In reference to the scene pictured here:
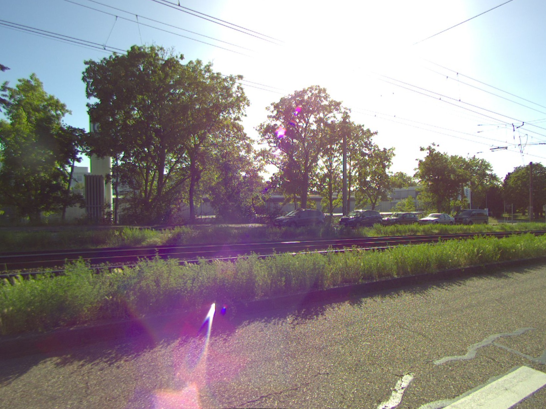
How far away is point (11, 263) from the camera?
6833 millimetres

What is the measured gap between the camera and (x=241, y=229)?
14.4m

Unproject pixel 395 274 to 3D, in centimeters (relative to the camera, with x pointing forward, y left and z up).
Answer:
(675, -241, -132)

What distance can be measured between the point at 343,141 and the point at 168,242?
2920 centimetres

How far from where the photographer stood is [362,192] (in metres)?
47.9

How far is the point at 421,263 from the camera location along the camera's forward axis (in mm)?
7624

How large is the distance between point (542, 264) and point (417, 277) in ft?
15.9

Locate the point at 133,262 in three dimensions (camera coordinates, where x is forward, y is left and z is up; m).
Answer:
(7.62, 3.22, -1.28)

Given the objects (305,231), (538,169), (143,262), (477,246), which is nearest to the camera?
(143,262)

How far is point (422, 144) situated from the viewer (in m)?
47.5

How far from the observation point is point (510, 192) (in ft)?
266

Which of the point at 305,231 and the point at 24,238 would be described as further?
the point at 305,231

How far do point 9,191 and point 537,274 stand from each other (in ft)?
136

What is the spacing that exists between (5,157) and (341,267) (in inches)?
1330

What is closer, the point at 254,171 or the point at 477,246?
the point at 477,246

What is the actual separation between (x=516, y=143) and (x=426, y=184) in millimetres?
24054

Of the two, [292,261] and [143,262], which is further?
[143,262]

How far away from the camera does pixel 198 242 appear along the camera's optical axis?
11774 millimetres

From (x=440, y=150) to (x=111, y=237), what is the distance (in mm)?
44864

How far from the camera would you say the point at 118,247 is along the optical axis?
10247 mm

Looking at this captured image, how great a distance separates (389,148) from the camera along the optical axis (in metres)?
44.6

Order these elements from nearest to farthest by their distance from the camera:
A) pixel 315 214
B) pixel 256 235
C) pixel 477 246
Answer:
pixel 477 246 → pixel 256 235 → pixel 315 214

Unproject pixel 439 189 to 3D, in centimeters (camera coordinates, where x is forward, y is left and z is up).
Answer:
(4603, -2215, 196)
